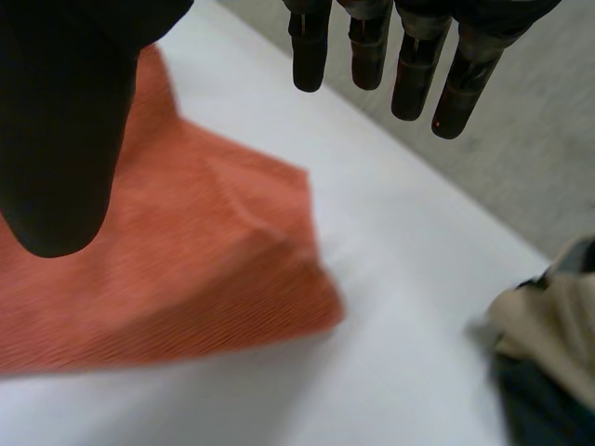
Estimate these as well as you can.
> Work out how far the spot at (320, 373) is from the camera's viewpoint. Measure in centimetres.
23.0
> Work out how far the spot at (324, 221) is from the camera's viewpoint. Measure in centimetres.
36.1
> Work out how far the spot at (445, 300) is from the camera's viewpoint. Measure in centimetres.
35.8
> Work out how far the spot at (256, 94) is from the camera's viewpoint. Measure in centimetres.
52.7
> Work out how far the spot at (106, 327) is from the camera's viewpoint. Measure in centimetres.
19.1
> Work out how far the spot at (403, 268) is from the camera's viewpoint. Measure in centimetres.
36.4
